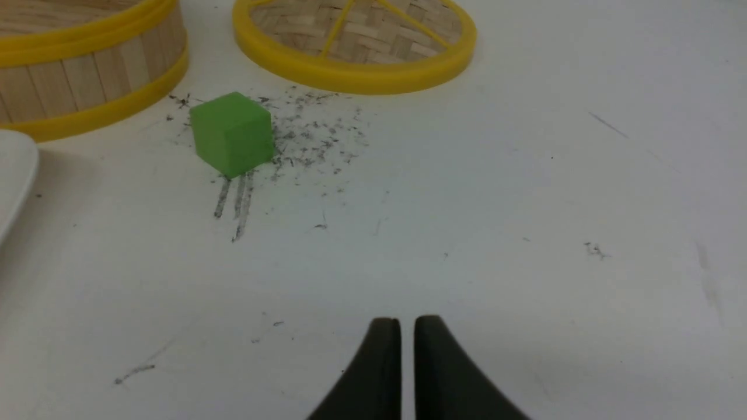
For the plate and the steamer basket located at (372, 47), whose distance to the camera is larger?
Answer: steamer basket
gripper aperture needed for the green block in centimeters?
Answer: 5.1
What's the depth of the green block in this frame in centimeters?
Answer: 31.1
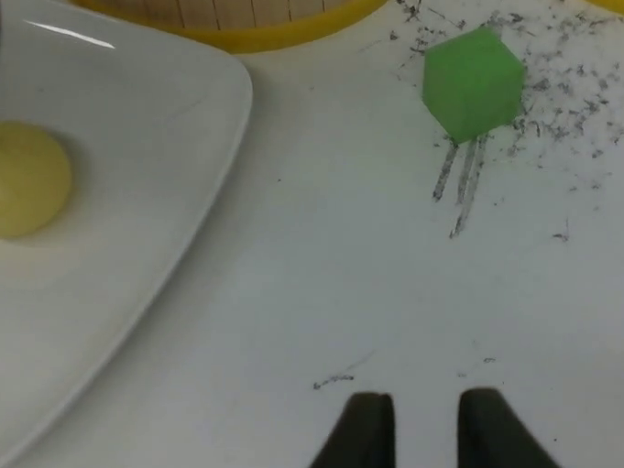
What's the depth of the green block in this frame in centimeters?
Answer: 37.5
